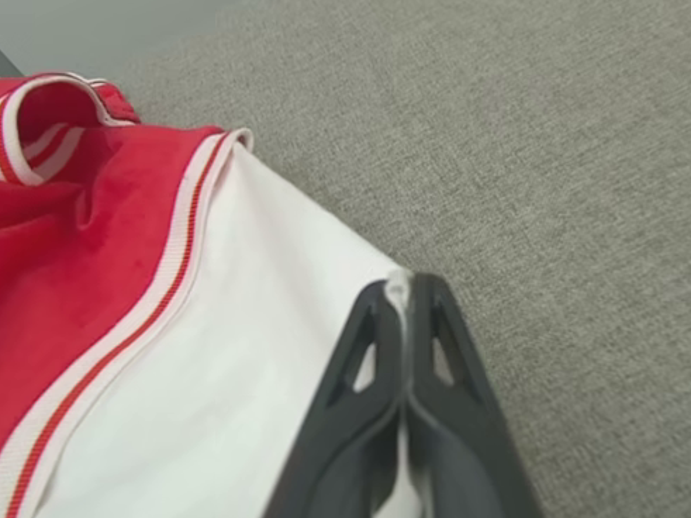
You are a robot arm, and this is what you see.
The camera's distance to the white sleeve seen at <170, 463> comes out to 15 cm.
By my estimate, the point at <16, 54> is 60 cm from the camera.
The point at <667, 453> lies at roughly 12 cm from the camera.
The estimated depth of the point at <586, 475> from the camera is 13 cm.
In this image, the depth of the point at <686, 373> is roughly 13 cm.
